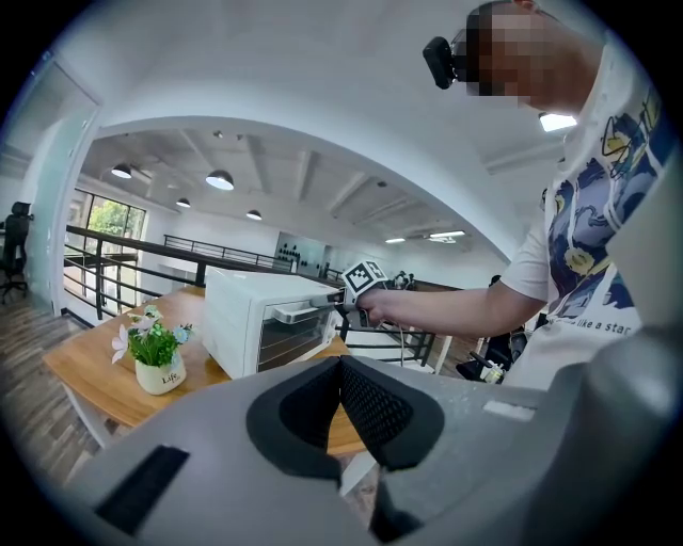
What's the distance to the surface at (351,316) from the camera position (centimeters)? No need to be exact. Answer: approximately 37 cm
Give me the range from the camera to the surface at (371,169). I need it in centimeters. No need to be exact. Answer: approximately 143 cm
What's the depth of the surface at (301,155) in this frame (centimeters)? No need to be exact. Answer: approximately 331 cm
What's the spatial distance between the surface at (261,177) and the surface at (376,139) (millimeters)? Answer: approximately 4301 mm
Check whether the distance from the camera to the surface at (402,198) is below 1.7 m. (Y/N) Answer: N
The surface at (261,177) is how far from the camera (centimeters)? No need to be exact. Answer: approximately 421 cm
